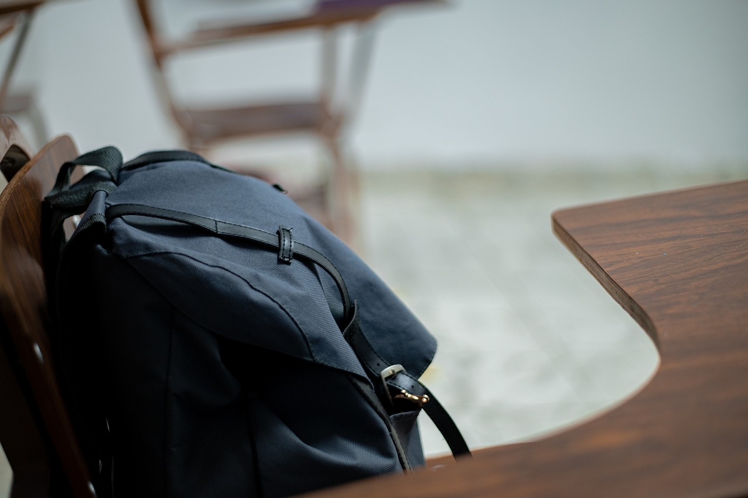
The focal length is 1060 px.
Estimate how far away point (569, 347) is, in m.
2.551
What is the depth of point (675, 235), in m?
1.553
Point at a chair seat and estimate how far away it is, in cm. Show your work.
Location: (251, 120)
Edges: (181, 123), (329, 115)
Apparent size = √((329 - 181)² + (123 - 115)²) = 148 px
True size ≈ 38.2 cm
Depth = focal length × true size / apparent size = 1060 × 38.2 / 148 = 273.6 cm
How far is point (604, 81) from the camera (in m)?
3.318
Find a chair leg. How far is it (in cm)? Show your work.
Location: (342, 193)
Edges: (335, 137), (349, 244)
Apparent size = √((349 - 335)² + (244 - 137)²) = 108 px
True size ≈ 28.7 cm
Depth = focal length × true size / apparent size = 1060 × 28.7 / 108 = 281.7 cm
